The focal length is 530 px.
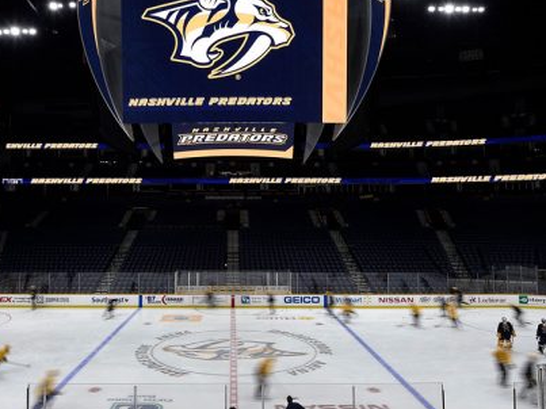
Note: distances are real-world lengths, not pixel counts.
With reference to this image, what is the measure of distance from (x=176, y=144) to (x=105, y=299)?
1453cm

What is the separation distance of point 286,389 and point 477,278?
2565 cm

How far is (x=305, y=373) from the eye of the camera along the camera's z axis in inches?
710

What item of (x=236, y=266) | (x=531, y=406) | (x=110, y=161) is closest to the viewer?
(x=531, y=406)

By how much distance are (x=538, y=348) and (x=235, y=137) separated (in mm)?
14643

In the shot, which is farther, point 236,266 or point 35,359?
point 236,266

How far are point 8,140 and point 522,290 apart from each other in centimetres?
4382

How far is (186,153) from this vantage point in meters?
23.2

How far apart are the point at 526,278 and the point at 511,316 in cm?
496

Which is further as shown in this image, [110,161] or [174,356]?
[110,161]

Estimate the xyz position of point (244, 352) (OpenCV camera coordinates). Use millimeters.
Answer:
(-1141, 5694, 20680)

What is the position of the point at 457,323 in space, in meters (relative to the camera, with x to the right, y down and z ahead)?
(9.16, 5.92, 27.85)

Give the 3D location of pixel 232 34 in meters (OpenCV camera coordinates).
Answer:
(-1.47, -6.05, 18.73)

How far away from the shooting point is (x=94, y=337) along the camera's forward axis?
23461 mm

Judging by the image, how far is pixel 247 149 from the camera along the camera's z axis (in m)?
23.4

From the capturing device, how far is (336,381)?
672 inches

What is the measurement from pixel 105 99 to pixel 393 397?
1398 centimetres

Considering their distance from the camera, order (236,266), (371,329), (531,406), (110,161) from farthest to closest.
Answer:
(110,161) → (236,266) → (371,329) → (531,406)

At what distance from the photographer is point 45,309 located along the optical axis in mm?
31728

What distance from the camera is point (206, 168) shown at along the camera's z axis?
1981 inches

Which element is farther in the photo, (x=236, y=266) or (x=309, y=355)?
(x=236, y=266)

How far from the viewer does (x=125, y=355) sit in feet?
66.0

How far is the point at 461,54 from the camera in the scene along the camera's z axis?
44.8 meters
